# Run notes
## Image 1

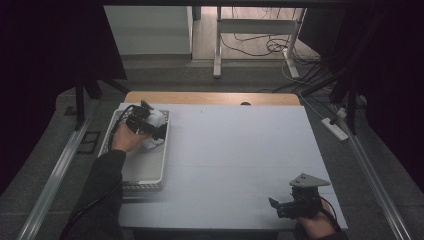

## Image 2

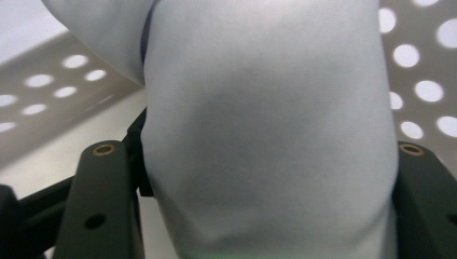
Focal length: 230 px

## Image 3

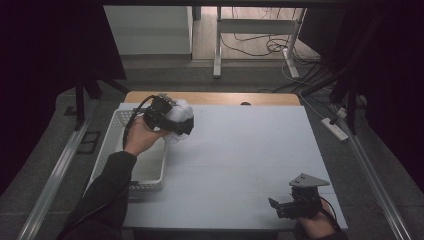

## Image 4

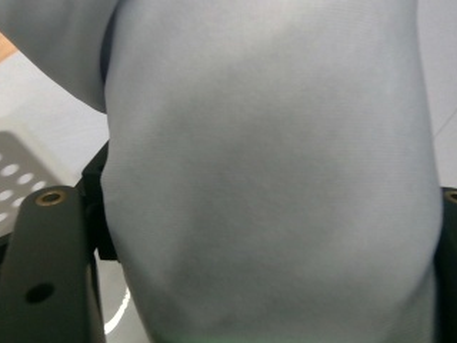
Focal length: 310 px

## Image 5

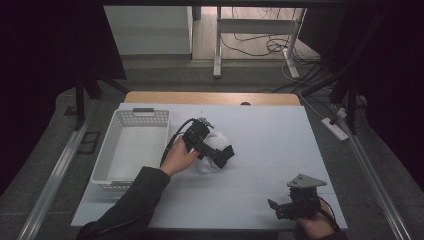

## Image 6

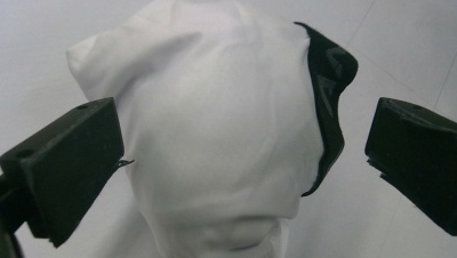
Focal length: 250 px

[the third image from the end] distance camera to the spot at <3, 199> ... 21.1 cm.
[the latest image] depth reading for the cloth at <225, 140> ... 8.6 cm.
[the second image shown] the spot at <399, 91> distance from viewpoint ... 9.4 cm.
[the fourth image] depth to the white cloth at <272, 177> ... 5.7 cm.
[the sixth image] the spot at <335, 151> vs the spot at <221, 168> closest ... The spot at <221, 168>.
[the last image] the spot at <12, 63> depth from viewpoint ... 15.6 cm.
